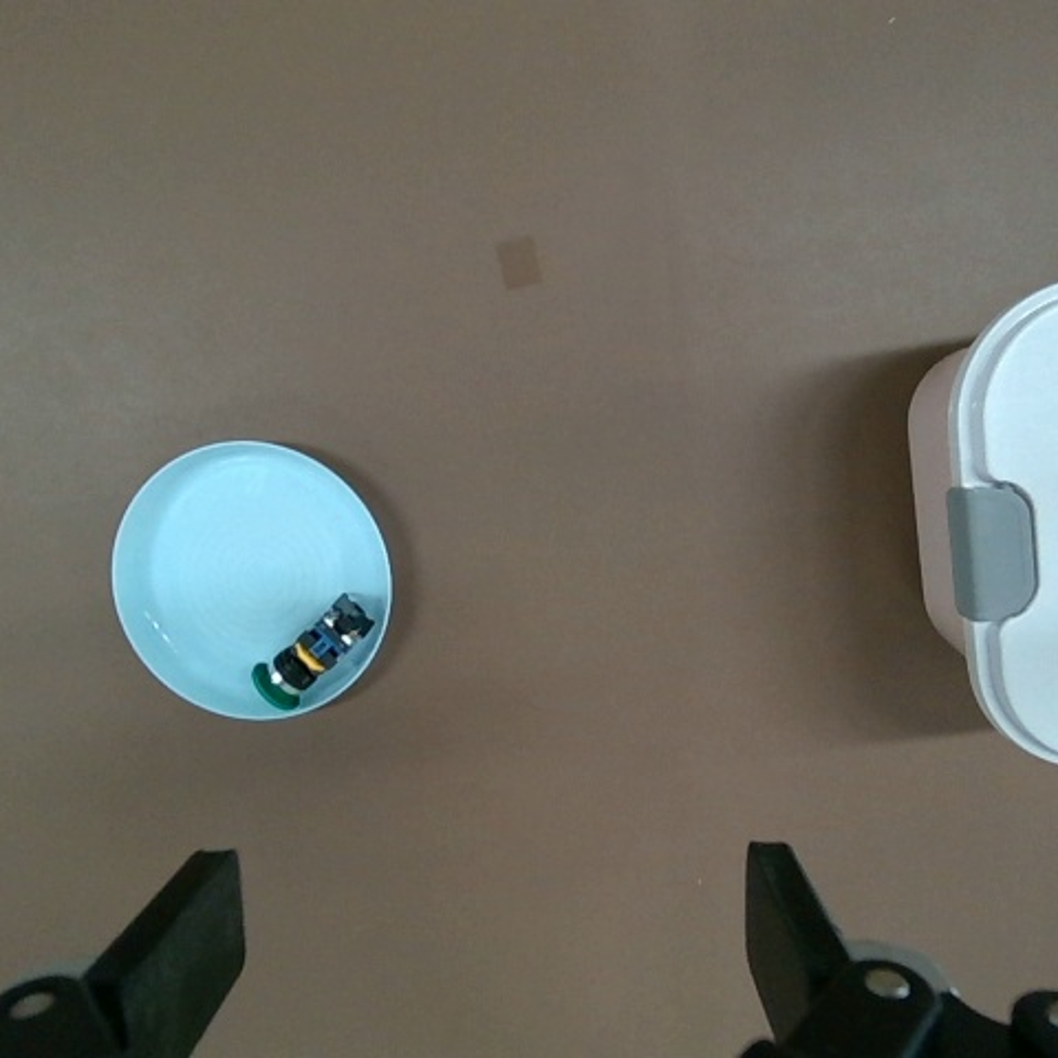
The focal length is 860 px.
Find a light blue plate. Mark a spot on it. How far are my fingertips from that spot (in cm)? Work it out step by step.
Where the fingertips would meet: at (499, 861), depth ≈ 16.4 cm
Light blue plate: at (245, 538), depth ≈ 56.7 cm
Ahead = object depth - fingertip depth = 56.7 - 16.4 = 40.3 cm
Right of the fingertips ≈ -19.4 cm
Down from the fingertips ≈ -6.2 cm
Straight-line distance = √(ahead² + right² + down²) = √(40.3² + (-19.4)² + (-6.2)²) = 45.2 cm
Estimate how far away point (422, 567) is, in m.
0.568
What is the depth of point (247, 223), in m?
0.541
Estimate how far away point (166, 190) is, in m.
0.540
